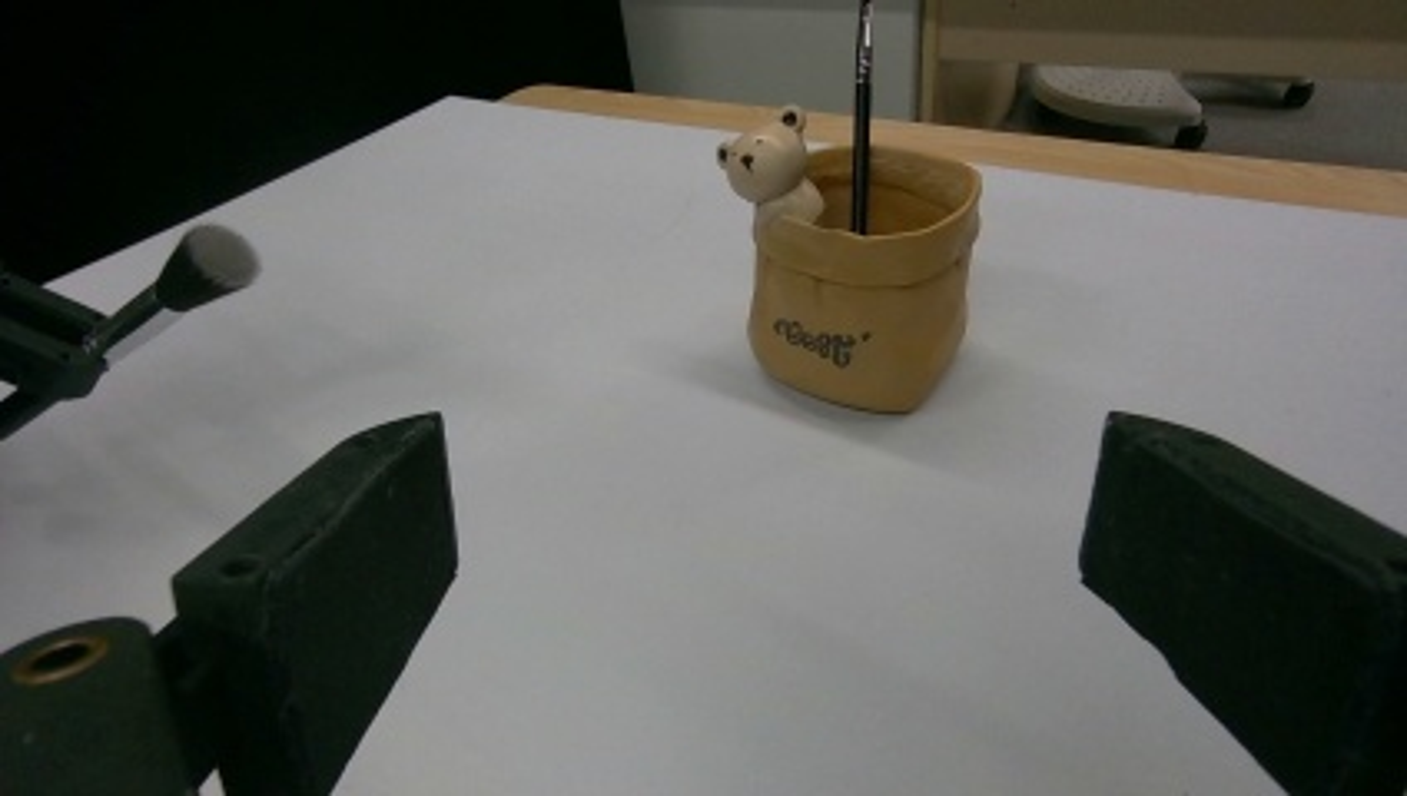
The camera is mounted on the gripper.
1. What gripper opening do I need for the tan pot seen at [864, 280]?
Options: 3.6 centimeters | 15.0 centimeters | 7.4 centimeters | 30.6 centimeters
7.4 centimeters
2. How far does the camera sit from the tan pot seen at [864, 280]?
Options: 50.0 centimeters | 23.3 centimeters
23.3 centimeters
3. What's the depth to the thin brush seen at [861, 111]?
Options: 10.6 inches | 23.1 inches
10.6 inches
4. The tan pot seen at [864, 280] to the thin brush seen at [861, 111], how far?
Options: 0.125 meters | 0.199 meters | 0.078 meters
0.078 meters
